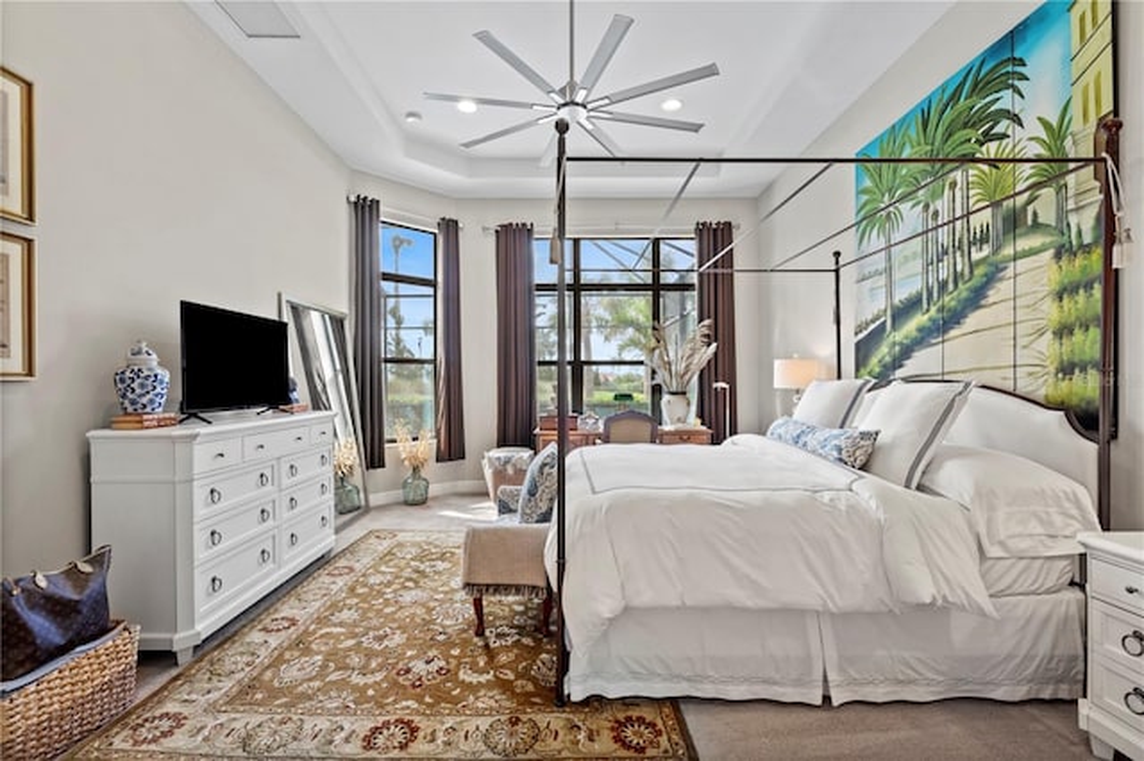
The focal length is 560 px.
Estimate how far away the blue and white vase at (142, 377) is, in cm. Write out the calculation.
Edge pixels: (142, 341), (142, 414)
Physical size ≈ 31.2 cm
Size in pixels = 414 − 341 = 73 px
Depth = focal length × physical size / size in pixels = 560 × 31.2 / 73 = 239.3 cm
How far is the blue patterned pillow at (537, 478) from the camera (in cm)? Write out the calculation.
Edge pixels: (551, 442), (538, 523)
Physical size ≈ 37.2 cm
Size in pixels = √((551 − 538)² + (523 − 442)²) = 82 px
Depth = focal length × physical size / size in pixels = 560 × 37.2 / 82 = 254.0 cm
